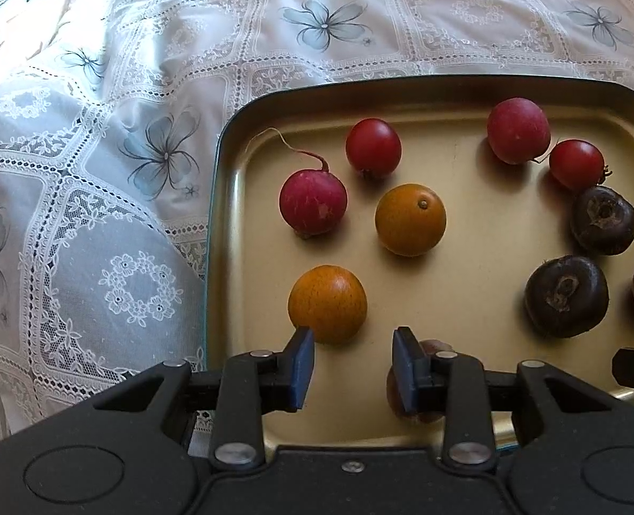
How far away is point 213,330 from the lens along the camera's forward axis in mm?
191

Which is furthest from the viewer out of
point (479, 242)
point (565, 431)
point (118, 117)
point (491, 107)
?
point (118, 117)

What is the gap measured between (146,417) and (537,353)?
194 mm

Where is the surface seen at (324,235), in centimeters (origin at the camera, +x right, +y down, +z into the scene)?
(0.4, -1.2, 22.8)

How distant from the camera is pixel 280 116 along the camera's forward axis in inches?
9.72

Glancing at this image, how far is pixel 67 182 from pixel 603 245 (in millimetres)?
322

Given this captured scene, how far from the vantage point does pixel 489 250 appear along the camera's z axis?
8.32 inches

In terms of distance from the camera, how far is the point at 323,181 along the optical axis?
0.673 ft

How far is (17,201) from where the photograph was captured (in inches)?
7.51

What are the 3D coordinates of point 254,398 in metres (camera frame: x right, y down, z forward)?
(-0.013, 0.029, 0.078)

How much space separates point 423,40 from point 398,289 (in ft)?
0.65

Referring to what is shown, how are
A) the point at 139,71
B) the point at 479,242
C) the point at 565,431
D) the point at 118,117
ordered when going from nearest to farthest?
the point at 565,431 < the point at 479,242 < the point at 118,117 < the point at 139,71

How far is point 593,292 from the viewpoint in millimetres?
162

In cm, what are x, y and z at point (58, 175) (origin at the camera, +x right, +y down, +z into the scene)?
(-16.4, -4.9, 20.8)

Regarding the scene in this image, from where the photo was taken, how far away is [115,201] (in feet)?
0.75

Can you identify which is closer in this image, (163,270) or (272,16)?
(163,270)

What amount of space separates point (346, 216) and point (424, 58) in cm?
14.4

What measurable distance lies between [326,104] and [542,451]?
0.23 metres

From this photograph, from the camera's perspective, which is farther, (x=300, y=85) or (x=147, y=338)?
(x=300, y=85)

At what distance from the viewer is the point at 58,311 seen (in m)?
0.18

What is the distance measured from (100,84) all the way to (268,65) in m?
0.18

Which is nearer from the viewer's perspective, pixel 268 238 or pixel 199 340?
pixel 199 340

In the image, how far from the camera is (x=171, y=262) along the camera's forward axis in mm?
225
